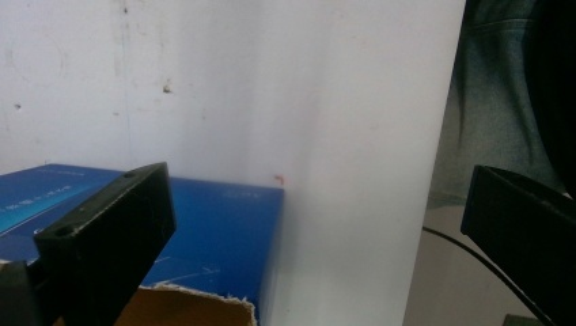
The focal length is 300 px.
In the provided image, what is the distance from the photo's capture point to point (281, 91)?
271 mm

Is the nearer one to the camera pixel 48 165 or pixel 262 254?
pixel 262 254

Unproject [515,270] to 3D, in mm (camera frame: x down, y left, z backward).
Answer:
(28, -58, -75)

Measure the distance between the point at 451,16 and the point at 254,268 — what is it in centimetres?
25.4

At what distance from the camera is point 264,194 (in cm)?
27.3

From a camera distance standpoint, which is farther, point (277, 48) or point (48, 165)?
point (48, 165)

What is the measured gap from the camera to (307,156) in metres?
0.283

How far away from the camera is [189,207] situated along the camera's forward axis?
9.17 inches

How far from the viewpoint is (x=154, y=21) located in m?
0.263

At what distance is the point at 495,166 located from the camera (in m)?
0.354

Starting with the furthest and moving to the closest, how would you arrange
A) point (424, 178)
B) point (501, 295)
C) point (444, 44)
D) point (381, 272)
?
point (501, 295) → point (381, 272) → point (424, 178) → point (444, 44)

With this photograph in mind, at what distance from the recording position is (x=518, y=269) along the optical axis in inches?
2.92

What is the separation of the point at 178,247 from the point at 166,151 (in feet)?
0.470

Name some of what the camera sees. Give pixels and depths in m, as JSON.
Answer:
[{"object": "box", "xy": [224, 230], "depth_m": 0.202}]

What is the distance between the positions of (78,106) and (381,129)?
29.3 centimetres

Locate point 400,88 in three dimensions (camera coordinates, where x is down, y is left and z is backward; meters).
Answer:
(-0.067, -0.100, -0.263)

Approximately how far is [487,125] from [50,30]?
18.73 inches

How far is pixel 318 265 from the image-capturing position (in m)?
0.310
